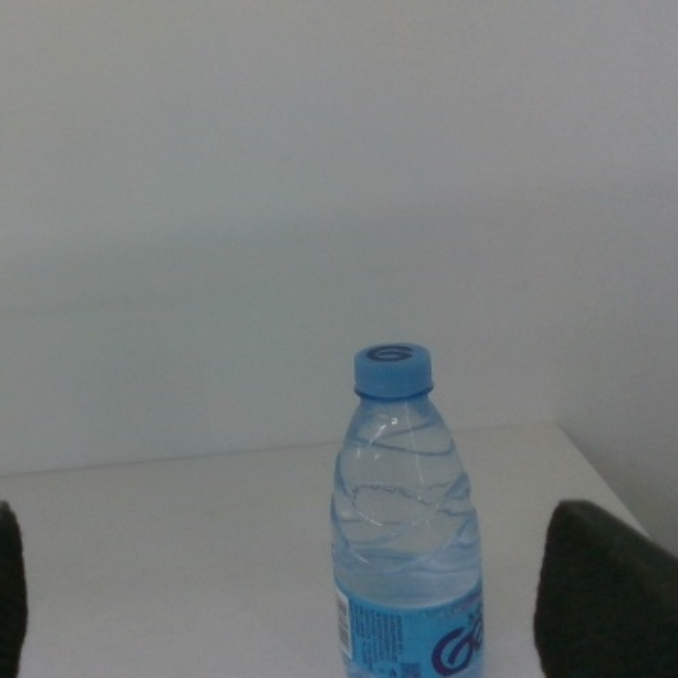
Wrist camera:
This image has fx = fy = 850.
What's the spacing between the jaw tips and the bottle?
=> about 24.4 centimeters
